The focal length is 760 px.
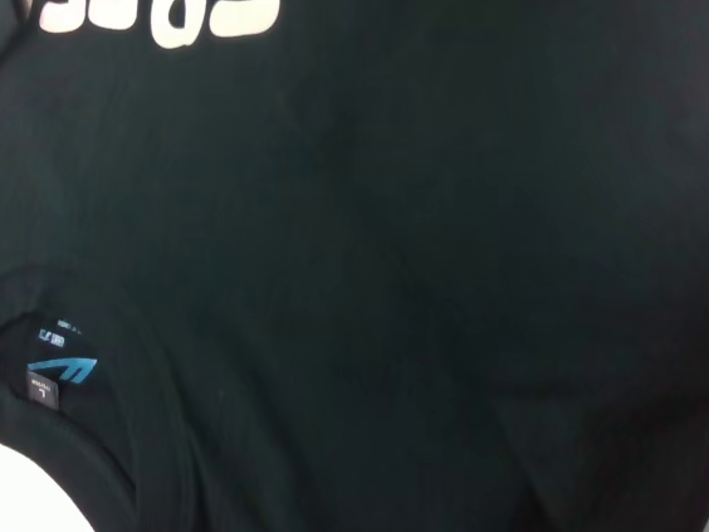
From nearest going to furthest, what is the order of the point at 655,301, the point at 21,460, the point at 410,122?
the point at 655,301 < the point at 410,122 < the point at 21,460

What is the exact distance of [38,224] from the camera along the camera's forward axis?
1.120 feet

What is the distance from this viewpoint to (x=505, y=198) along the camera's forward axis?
0.709 ft

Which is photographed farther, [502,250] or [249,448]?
[249,448]

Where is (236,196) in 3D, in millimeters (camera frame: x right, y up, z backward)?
(-43, 25, -276)

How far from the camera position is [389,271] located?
0.772 feet

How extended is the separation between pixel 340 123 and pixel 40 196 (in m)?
0.164

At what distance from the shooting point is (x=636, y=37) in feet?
0.659

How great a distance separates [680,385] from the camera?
18.6 cm

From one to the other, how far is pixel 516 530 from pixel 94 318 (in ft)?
0.622

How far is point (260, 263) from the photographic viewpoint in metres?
0.265

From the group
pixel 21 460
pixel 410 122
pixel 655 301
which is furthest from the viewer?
pixel 21 460

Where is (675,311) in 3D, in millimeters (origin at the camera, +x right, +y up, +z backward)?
(78, -11, -188)

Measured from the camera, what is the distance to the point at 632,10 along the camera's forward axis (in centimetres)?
20.2

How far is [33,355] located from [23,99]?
122 millimetres

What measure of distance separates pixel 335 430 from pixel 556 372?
74mm

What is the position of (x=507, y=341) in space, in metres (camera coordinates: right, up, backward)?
(0.042, -0.021, -0.211)

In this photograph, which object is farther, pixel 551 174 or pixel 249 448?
pixel 249 448

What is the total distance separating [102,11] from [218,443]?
19.6cm

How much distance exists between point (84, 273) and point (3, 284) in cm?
5.8

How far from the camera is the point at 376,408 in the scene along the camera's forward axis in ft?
0.762

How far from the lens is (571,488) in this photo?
0.197 meters

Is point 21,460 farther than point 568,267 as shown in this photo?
Yes
